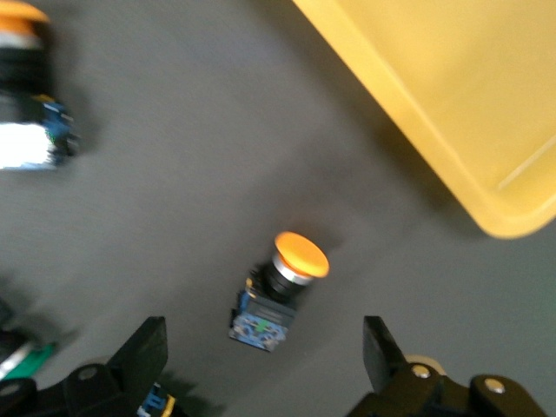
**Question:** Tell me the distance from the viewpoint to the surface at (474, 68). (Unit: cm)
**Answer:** 20.9 cm.

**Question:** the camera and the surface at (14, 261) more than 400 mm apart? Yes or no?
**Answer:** No.

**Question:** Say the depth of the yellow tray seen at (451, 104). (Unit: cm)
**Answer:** 21.4 cm.

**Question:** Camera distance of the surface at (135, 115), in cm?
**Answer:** 19.6 cm.

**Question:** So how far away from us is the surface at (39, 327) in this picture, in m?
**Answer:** 0.231 m.

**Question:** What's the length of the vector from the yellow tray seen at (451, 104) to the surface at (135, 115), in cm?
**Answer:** 19.6 cm.

